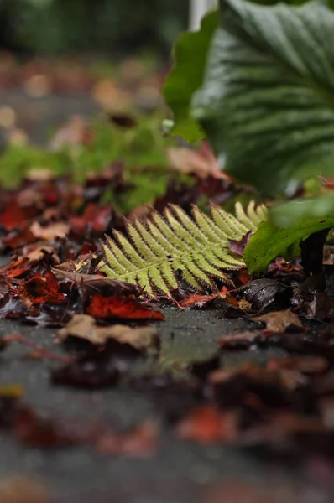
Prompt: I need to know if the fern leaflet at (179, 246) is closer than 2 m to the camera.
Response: Yes

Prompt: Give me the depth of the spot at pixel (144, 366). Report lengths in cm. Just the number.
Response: 71.7

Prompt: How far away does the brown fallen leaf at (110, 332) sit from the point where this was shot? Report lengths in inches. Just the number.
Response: 29.4

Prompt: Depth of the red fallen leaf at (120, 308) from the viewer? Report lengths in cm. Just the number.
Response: 78.7

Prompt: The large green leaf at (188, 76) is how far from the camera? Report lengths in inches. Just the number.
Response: 33.6

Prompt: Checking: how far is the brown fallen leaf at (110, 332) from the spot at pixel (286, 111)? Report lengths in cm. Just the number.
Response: 18.7

